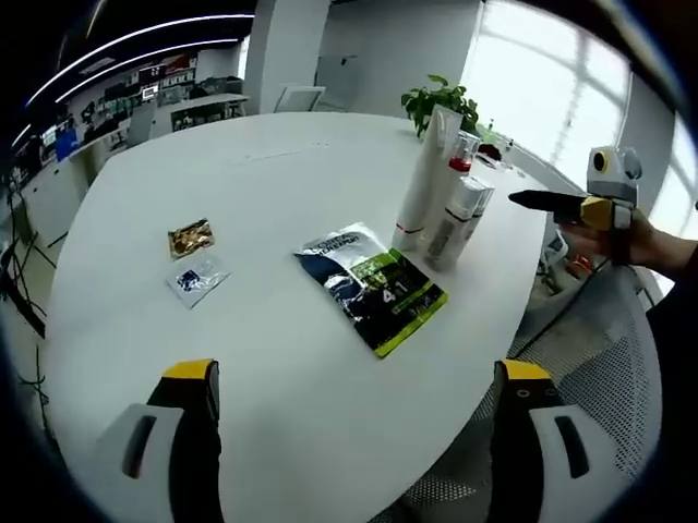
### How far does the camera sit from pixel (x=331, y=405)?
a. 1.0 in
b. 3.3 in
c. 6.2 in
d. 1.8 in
c.

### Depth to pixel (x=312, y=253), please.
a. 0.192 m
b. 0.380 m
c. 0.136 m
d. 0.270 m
d.

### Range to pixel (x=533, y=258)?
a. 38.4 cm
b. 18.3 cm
a.

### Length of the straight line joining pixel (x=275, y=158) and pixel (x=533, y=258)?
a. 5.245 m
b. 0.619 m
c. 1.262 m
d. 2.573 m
b.

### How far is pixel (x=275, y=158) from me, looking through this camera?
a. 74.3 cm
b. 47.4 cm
b.

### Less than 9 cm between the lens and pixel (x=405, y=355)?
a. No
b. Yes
a.

